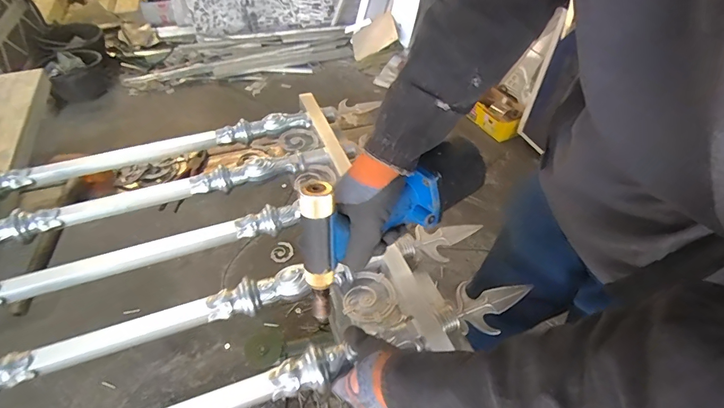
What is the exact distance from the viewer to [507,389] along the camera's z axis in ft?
1.04

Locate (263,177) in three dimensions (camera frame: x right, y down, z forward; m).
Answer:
(-0.193, -0.051, 0.763)

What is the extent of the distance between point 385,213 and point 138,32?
2.67 metres

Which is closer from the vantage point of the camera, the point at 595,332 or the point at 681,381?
the point at 681,381

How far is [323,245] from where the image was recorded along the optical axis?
399mm

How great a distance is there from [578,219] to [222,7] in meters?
2.61

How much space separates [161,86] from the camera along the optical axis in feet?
7.08

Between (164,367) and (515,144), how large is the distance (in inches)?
64.68

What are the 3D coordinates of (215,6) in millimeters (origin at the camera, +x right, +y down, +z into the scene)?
(-930, -1246, 2455)

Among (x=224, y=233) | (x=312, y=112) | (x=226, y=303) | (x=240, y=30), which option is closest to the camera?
(x=226, y=303)

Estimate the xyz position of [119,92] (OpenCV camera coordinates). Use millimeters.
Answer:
(-1322, -606, 2106)

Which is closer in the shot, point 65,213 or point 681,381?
point 681,381

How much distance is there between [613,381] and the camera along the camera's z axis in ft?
0.84

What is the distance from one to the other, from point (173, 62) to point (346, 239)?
2.29 meters

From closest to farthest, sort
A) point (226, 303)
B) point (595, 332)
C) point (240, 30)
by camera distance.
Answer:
point (595, 332), point (226, 303), point (240, 30)

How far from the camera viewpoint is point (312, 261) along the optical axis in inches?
16.25

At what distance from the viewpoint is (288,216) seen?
686 millimetres

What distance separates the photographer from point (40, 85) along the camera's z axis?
1.02 metres

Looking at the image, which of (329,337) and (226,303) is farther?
(329,337)

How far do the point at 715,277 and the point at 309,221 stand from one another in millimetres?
376

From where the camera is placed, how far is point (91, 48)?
2076mm

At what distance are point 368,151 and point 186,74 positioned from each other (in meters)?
2.17

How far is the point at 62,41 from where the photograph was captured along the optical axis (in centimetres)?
207.1
